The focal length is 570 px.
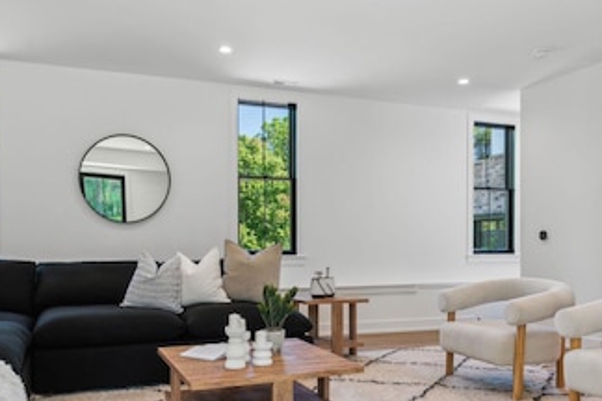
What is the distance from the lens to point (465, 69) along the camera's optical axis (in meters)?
5.24

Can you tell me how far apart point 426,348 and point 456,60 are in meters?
2.51

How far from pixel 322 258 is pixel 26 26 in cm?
339

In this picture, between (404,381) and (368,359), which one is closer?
(404,381)

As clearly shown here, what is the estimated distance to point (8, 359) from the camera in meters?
2.64

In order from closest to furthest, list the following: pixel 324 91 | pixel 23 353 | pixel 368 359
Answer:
pixel 23 353
pixel 368 359
pixel 324 91

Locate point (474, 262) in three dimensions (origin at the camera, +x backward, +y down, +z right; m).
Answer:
(-6.70, 0.75, 2.06)

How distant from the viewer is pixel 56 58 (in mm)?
4953

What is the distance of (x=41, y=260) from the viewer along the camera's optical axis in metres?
5.03

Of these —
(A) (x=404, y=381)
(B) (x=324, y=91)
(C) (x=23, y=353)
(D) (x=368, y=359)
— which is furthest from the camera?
(B) (x=324, y=91)

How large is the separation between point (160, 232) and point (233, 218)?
71 cm

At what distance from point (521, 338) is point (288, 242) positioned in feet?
9.66

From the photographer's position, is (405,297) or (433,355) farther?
(405,297)

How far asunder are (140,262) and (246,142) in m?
1.96

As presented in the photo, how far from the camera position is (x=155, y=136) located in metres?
5.45

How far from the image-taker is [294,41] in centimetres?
453

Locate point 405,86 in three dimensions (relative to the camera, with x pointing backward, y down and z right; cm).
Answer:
(-581, -113, 105)

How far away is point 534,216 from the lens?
221 inches

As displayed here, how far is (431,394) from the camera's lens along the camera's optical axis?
11.3 ft

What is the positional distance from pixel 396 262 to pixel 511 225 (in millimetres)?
1723

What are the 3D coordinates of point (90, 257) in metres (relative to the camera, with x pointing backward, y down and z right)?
(-5.16, 0.53, -1.92)

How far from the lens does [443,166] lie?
6644mm

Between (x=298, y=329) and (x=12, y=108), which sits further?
(x=12, y=108)
